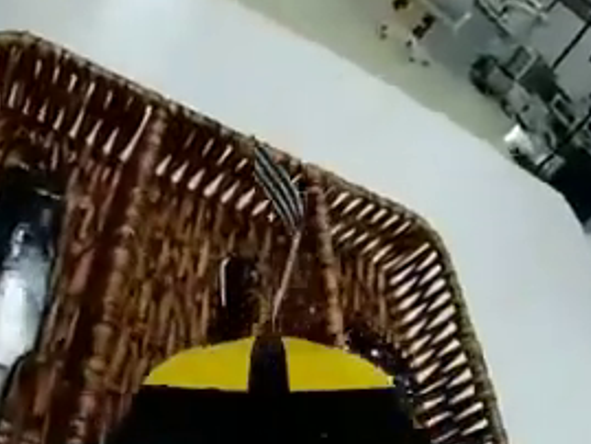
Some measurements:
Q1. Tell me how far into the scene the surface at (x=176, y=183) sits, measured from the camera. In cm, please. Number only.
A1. 22.8

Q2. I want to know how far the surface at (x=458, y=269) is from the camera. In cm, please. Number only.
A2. 35.6

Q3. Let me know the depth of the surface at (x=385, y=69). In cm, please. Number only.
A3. 317.6

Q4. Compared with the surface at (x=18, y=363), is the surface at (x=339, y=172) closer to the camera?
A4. no

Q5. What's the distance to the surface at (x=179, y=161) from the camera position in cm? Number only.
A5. 21.9

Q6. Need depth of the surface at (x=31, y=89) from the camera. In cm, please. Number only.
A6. 18.1

